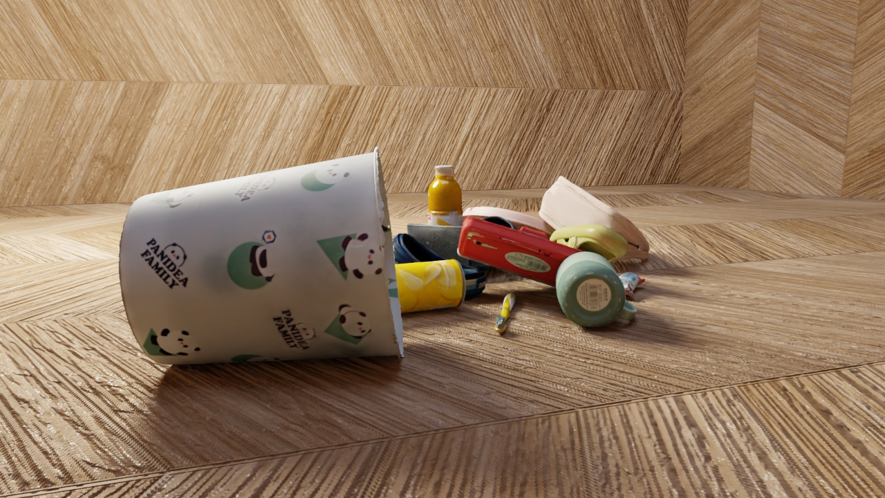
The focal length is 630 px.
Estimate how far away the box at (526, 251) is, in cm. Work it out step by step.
Opposite edges: (464, 218), (575, 253)
Actual size ≈ 17.4 cm
Apparent size = √((575 - 464)² + (253 - 218)²) = 116 px
Depth = focal length × actual size / apparent size = 630 × 17.4 / 116 = 94.5 cm
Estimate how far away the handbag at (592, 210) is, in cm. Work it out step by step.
Opposite edges: (544, 193), (648, 257)
Actual size ≈ 23.9 cm
Apparent size = √((648 - 544)² + (257 - 193)²) = 122 px
Depth = focal length × actual size / apparent size = 630 × 23.9 / 122 = 123.4 cm
